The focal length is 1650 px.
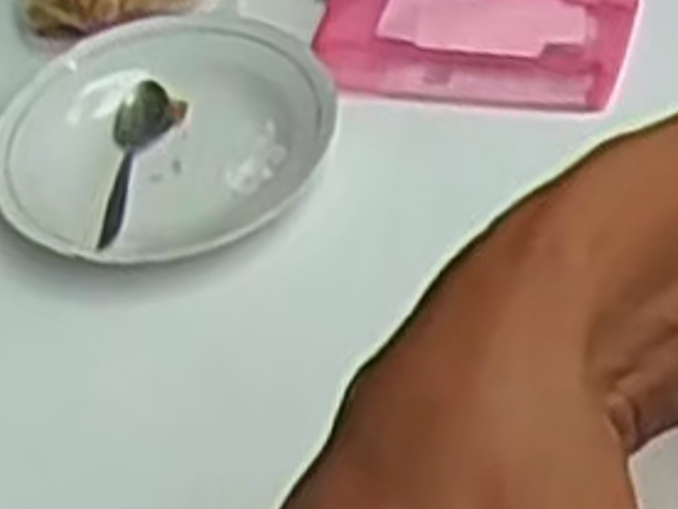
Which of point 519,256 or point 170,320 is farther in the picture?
point 170,320

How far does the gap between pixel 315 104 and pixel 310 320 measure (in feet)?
0.507

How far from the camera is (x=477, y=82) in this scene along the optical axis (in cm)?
112.7

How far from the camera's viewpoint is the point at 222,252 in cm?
106.5

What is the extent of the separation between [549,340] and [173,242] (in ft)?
2.584

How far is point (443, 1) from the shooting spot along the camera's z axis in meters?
1.165

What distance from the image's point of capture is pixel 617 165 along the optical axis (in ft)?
1.059

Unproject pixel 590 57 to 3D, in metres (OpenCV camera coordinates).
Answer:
(0.172, -0.135, 1.122)

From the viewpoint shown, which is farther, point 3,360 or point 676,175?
point 3,360

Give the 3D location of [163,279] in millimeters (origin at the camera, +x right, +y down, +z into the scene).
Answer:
(-111, 15, 1073)

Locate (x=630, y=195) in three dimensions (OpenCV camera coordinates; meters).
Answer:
(0.056, -0.011, 0.315)

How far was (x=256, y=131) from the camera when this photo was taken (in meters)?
1.127

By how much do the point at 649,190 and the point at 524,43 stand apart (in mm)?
828

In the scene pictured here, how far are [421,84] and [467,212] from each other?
0.110 metres

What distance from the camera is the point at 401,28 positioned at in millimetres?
1166

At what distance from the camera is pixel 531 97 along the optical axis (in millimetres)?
1114

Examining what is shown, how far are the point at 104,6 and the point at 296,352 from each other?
1.022ft

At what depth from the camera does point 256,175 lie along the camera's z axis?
3.614 feet

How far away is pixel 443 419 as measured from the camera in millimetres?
287

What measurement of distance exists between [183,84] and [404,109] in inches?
6.04
